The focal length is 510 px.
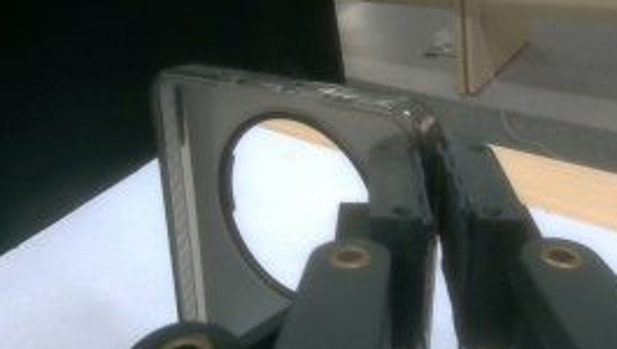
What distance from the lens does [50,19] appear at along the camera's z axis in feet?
3.672

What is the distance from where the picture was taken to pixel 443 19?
2479 millimetres

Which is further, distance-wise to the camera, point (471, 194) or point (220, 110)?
point (220, 110)

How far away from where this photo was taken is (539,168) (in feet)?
1.489

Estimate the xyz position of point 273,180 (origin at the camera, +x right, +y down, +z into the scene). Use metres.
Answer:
(-0.032, 0.005, 0.502)

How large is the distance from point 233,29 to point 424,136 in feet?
4.852

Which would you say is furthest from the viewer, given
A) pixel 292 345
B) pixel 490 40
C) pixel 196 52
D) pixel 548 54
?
pixel 548 54

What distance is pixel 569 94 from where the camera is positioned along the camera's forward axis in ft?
5.627

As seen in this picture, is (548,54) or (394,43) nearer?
(548,54)

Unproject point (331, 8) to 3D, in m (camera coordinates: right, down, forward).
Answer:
(0.068, -0.473, 1.413)

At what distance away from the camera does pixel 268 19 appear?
1524 mm

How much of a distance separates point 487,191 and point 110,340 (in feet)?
1.197

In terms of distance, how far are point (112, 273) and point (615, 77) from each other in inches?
74.41

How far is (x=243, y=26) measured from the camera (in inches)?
60.35

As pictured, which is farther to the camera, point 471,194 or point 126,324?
point 126,324

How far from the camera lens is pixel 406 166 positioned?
0.311 feet

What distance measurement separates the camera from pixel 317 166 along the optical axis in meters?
0.506

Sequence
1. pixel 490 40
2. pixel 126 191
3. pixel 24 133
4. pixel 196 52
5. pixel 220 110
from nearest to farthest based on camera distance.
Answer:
pixel 220 110, pixel 126 191, pixel 24 133, pixel 196 52, pixel 490 40

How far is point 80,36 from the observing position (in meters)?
1.177

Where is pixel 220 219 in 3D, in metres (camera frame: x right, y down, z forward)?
(-0.030, 0.016, 0.185)

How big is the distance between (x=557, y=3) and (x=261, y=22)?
0.915 metres

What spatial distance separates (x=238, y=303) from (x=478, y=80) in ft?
5.927

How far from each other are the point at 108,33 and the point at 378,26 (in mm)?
1654
